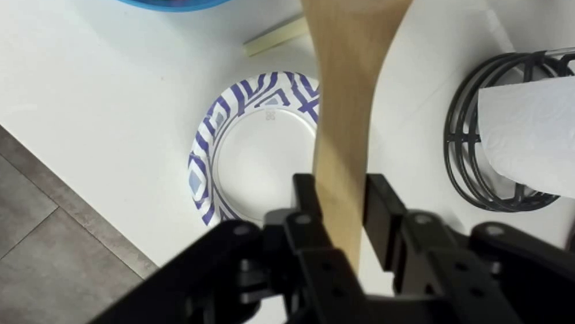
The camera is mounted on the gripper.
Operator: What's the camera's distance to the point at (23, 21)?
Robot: About 0.286 metres
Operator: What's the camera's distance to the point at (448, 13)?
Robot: About 0.415 metres
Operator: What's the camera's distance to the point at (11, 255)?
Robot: About 1.069 metres
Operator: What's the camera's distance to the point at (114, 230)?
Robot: About 1.157 metres
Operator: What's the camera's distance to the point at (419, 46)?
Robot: About 0.408 metres
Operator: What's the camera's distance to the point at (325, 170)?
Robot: About 0.170 metres
